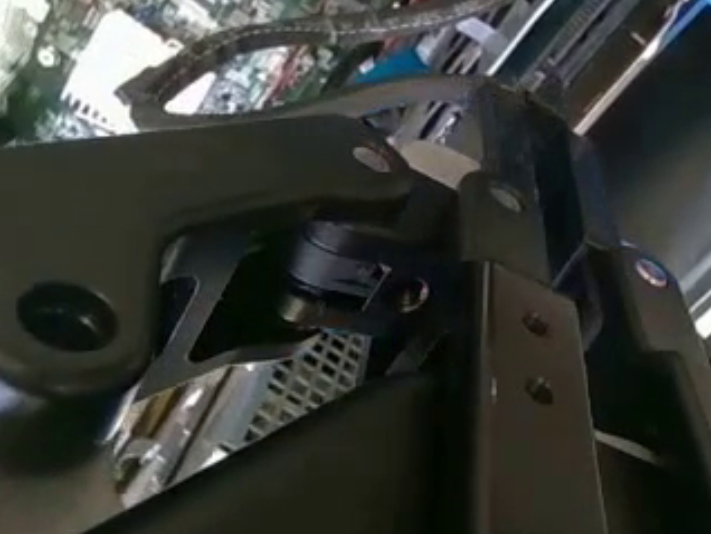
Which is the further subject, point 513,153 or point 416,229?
point 513,153

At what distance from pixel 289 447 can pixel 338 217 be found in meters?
0.034

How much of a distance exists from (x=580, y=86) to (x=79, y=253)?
0.129m

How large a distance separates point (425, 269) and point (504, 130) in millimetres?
41

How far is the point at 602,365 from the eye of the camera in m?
0.111

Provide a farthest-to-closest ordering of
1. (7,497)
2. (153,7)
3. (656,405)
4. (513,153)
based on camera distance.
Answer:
1. (153,7)
2. (513,153)
3. (656,405)
4. (7,497)

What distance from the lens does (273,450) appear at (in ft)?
0.254

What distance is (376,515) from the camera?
0.075 meters

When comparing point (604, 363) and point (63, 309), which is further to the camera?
point (604, 363)

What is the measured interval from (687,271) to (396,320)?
121 mm

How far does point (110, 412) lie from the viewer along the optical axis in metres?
0.074

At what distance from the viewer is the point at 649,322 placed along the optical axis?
109mm

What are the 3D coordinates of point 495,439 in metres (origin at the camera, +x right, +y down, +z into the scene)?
(0.012, 0.015, 0.076)

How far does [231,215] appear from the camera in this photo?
9.3 centimetres

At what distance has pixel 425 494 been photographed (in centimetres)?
7.9

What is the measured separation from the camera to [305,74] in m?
0.332

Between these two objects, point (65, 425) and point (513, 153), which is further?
point (513, 153)

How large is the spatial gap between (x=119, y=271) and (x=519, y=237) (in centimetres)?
5.3

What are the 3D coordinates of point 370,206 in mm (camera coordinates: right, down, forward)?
(2, -7, 106)

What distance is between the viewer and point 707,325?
18.7cm

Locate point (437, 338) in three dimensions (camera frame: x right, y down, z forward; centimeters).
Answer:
(0.9, 0.8, 10.0)

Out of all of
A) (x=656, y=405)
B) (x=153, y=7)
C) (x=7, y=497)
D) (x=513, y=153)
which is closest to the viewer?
(x=7, y=497)

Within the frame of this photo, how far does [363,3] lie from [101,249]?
25.3cm
